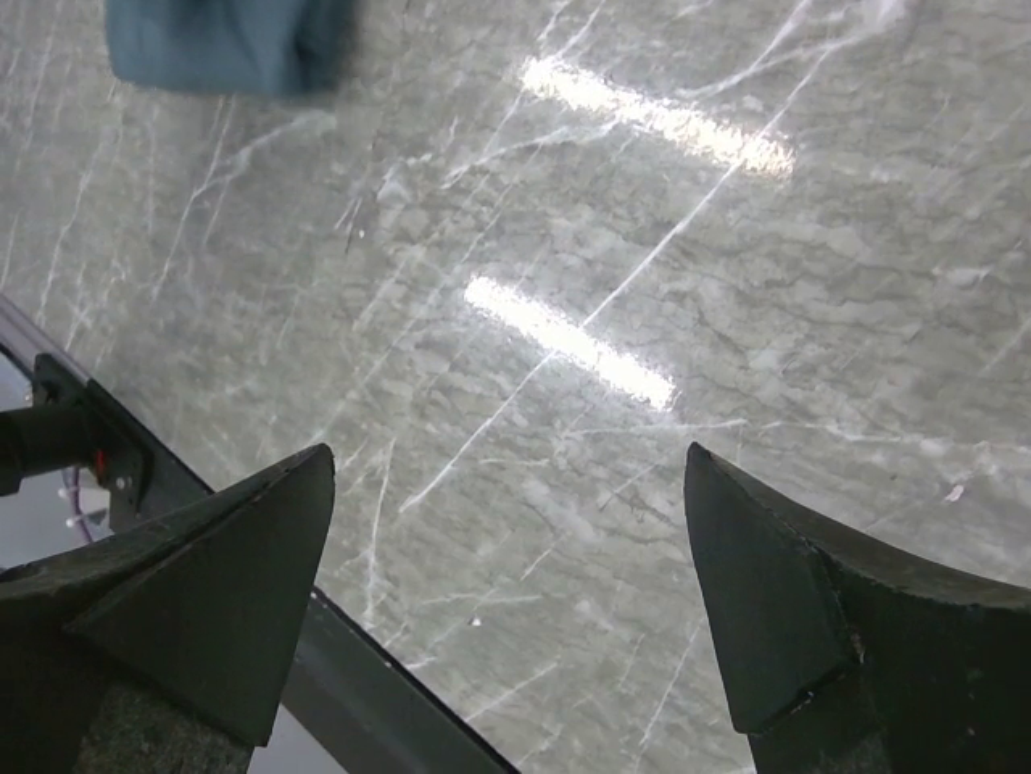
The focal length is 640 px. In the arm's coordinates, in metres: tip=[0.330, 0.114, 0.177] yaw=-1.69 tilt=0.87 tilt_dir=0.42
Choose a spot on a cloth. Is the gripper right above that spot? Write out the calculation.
Cloth: at (223, 47)
Where the gripper would land: (709, 376)
Gap right in the image ~ -0.288 m
Gap up in the image ~ 0.182 m
Image right, in the arm's axes = (cos(yaw), sin(yaw)) = (cos(-1.69), sin(-1.69)) = (-0.119, -0.993)
Image up, in the arm's axes = (-sin(yaw), cos(yaw)) = (0.993, -0.119)
Move = gap right * image right + gap up * image up = -0.288 * (-0.119, -0.993) + 0.182 * (0.993, -0.119) = (0.215, 0.264) m
Target = tip + move = (0.330, 0.114) + (0.215, 0.264) = (0.545, 0.378) m
Length of the move = sqrt(0.215**2 + 0.264**2) = 0.340 m
Lined up (within 0.02 m)? 0.340 >= 0.02, so no
